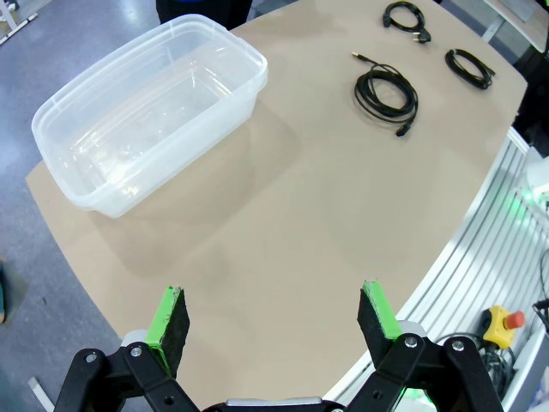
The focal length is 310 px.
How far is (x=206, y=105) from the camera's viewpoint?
49.9 cm

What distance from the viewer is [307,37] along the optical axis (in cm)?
60.0

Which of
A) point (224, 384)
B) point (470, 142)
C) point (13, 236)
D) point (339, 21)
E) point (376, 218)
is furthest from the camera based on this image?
point (13, 236)

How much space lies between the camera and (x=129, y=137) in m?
0.462

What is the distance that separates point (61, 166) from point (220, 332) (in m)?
0.319

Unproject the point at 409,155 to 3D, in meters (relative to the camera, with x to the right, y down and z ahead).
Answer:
(0.246, -0.101, 0.519)

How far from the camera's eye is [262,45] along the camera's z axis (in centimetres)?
57.7

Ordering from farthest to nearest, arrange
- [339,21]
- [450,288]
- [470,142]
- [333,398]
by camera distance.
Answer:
[339,21], [450,288], [470,142], [333,398]

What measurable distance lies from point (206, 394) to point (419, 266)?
370mm

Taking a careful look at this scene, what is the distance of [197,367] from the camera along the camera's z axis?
372 millimetres

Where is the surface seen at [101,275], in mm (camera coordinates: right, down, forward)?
(-250, 92, 398)

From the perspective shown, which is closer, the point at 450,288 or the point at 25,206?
the point at 450,288

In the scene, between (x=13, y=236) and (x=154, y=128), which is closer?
(x=154, y=128)

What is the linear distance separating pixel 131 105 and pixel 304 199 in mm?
333

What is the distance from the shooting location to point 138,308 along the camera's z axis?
38.9 centimetres

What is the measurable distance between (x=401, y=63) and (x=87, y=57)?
201.5cm

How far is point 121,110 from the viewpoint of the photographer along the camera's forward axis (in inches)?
18.31

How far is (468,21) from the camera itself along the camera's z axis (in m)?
2.161

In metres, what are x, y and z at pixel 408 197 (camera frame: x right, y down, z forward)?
(0.228, -0.023, 0.490)

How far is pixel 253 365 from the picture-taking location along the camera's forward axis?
0.381 meters

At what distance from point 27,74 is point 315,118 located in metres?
2.343

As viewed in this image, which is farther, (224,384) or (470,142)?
(470,142)

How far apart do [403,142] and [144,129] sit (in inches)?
17.92
